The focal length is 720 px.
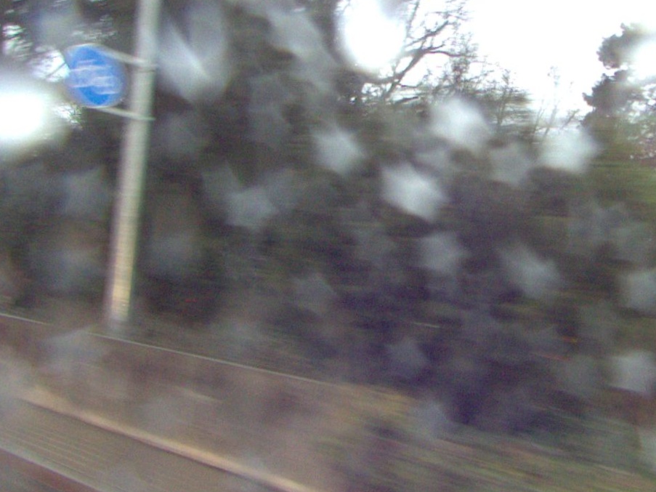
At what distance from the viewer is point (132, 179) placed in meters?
8.15

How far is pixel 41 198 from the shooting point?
12263 millimetres

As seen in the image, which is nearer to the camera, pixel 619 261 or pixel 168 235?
pixel 619 261

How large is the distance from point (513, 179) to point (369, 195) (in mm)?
1268

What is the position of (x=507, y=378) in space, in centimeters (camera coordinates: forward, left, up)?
(559, -144, -102)

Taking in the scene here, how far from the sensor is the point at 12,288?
42.1 ft

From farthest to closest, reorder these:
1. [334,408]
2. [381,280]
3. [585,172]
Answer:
[381,280]
[585,172]
[334,408]

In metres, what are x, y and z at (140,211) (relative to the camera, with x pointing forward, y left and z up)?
(9.10, 2.20, 0.37)

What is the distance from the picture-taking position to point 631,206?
581 centimetres

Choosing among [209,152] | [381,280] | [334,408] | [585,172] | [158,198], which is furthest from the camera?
[209,152]

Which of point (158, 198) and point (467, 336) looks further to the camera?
point (158, 198)

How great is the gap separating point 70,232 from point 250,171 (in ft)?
12.7

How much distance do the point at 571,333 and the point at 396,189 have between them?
1840 millimetres

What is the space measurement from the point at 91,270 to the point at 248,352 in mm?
3676

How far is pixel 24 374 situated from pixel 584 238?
18.8 feet

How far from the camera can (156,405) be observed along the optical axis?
626cm

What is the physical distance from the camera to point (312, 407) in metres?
5.11

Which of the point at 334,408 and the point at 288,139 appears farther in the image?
the point at 288,139

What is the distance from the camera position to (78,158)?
1119cm

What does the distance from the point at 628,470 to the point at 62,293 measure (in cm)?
829

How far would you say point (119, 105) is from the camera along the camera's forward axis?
794 cm

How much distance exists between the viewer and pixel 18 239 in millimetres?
12179

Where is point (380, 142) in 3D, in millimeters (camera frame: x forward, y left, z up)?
(6109, -453, 826)
